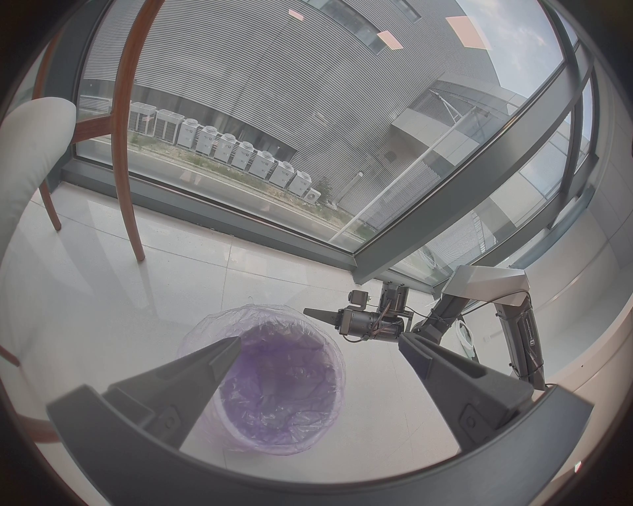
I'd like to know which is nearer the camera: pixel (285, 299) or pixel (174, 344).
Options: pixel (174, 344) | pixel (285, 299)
pixel (174, 344)

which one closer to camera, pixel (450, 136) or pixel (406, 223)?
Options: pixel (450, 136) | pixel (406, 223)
pixel (450, 136)

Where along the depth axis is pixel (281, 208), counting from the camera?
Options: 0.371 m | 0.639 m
0.639 m

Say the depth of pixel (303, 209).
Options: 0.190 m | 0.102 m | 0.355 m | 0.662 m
0.662 m

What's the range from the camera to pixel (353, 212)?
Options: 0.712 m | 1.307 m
0.712 m

